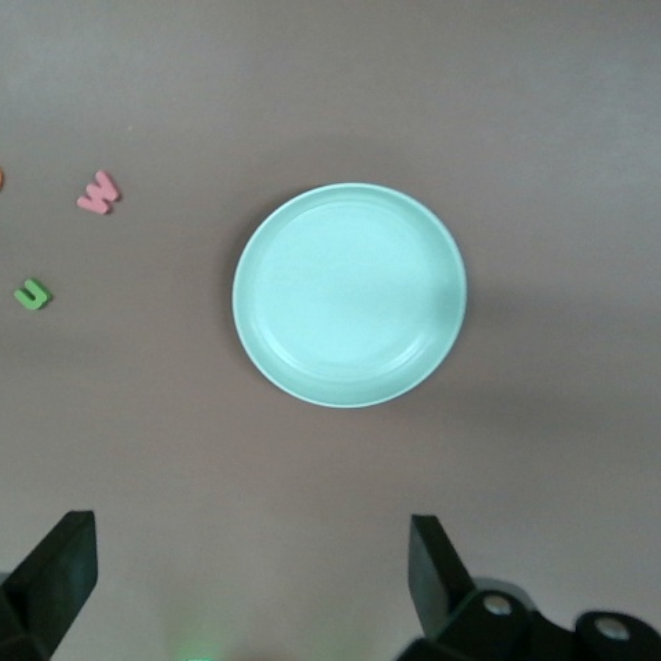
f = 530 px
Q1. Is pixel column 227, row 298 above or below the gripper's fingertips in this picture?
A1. above

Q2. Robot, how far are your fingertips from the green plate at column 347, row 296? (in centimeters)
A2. 32.9 cm

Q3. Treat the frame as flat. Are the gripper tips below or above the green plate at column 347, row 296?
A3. below

